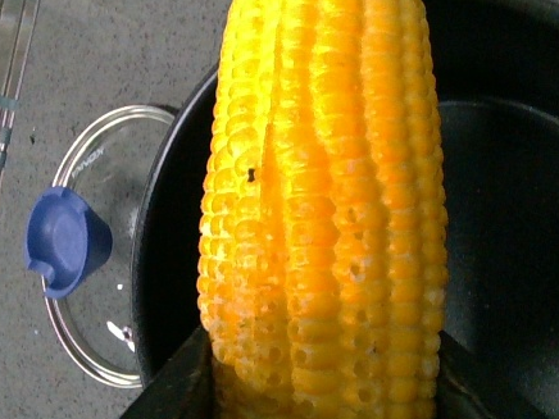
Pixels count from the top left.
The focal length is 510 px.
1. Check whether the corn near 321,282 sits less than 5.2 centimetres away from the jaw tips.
yes
